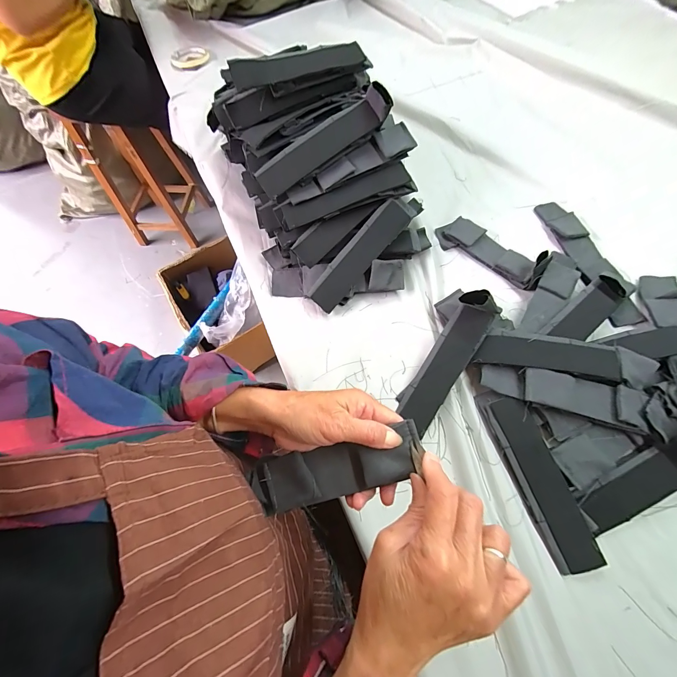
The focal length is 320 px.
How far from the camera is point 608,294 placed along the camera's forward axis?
0.452m

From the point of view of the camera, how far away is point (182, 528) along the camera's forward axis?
0.183 metres

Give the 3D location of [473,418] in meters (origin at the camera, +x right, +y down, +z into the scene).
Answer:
(0.170, 0.101, 0.407)

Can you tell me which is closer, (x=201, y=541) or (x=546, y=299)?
(x=201, y=541)

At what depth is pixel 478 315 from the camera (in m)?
0.425

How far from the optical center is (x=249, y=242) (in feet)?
1.770

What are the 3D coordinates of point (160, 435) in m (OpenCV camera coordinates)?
(-0.118, 0.065, 0.214)

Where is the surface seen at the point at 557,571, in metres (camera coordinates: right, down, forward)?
(0.231, 0.246, 0.340)

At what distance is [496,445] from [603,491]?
0.381ft

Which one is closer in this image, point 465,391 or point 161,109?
point 465,391

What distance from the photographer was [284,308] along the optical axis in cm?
49.2

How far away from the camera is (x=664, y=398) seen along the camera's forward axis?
1.244 feet

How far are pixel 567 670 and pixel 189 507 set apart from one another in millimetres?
396

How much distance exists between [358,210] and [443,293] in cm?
17.8

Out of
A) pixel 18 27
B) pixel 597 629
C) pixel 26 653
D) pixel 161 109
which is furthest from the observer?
pixel 161 109

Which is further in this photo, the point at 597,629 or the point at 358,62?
the point at 358,62

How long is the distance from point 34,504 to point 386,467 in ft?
0.715

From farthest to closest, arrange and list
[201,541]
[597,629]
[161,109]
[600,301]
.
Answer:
1. [161,109]
2. [600,301]
3. [597,629]
4. [201,541]

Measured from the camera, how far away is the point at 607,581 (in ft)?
1.096

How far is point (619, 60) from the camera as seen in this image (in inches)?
31.59

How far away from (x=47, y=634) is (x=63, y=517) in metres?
0.045

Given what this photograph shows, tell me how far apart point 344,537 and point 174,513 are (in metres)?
0.303

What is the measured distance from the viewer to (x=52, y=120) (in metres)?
1.261
